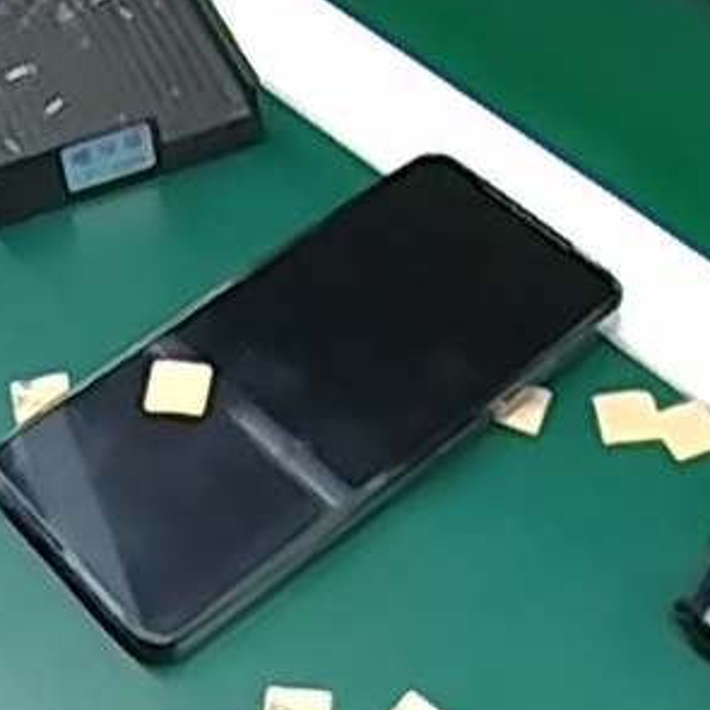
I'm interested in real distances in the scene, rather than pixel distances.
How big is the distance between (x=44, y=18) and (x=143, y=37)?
33 mm

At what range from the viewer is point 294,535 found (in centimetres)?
40.0

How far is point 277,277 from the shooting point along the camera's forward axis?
446 millimetres

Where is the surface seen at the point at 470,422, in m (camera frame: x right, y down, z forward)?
(0.029, 0.017, 0.417)

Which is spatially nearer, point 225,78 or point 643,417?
point 643,417

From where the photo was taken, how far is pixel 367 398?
1.365 ft

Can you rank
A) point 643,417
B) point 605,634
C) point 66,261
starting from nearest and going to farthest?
point 605,634
point 643,417
point 66,261

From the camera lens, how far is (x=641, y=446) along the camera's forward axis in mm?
425

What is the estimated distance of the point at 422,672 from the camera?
38.3cm

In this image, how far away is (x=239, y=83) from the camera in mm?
493

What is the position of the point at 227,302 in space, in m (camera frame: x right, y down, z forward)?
(-0.035, -0.015, 0.442)

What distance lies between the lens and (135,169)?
0.480 m

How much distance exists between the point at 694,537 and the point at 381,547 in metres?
0.077

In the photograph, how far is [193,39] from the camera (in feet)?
1.661

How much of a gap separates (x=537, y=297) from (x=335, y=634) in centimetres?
10.8

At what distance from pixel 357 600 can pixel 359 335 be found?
0.237 feet

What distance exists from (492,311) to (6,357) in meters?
0.135

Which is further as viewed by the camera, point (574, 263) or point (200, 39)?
point (200, 39)

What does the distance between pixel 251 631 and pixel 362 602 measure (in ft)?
0.092

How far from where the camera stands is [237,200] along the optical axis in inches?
18.60

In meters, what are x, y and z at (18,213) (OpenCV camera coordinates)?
(-0.100, -0.042, 0.477)

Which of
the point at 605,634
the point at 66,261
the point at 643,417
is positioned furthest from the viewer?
the point at 66,261

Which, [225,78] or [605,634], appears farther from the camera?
[225,78]
